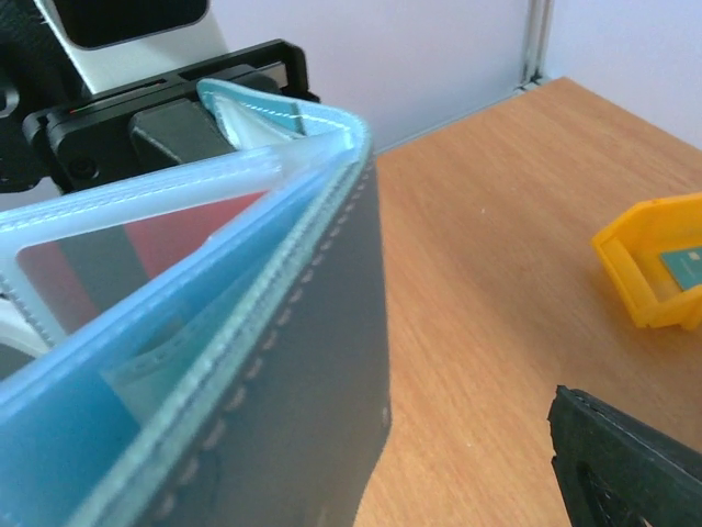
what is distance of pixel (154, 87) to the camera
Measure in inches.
5.5 inches
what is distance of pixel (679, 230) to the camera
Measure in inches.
19.0 inches
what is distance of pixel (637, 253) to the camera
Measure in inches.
19.7 inches
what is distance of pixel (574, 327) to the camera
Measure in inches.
18.5 inches
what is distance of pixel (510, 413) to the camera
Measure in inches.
16.8 inches
